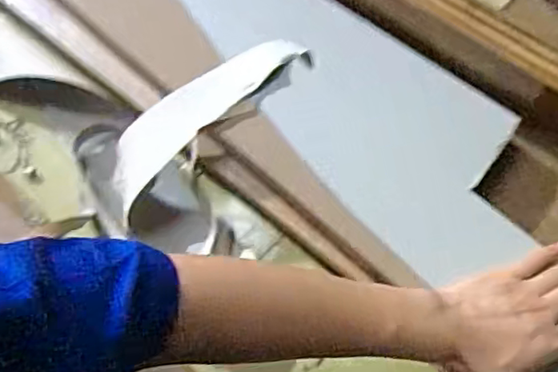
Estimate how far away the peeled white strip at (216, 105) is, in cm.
61.0
